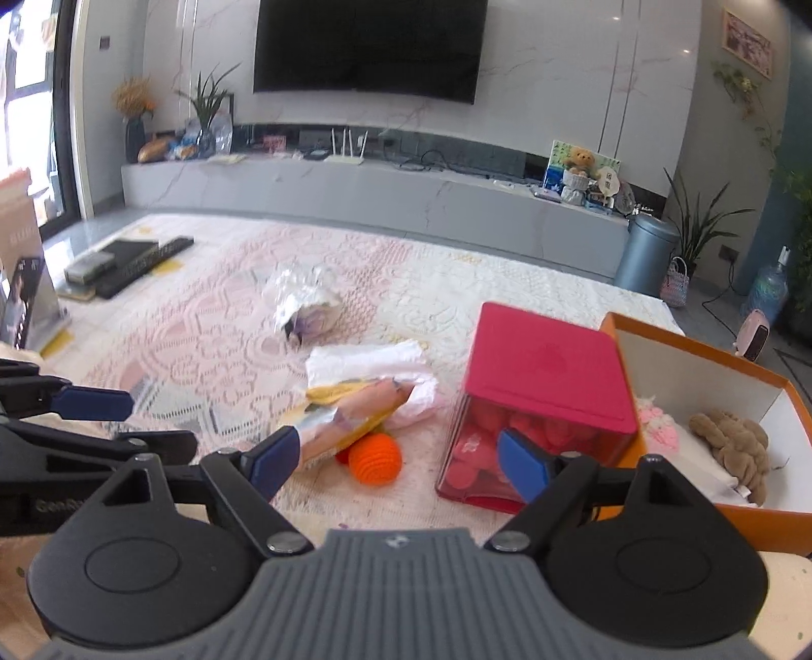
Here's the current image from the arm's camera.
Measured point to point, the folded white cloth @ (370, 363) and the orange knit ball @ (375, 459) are 12 centimeters apart.
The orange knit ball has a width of 4 centimeters.
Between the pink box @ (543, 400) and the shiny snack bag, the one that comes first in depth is the pink box.
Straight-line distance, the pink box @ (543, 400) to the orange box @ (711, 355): 26 centimeters.
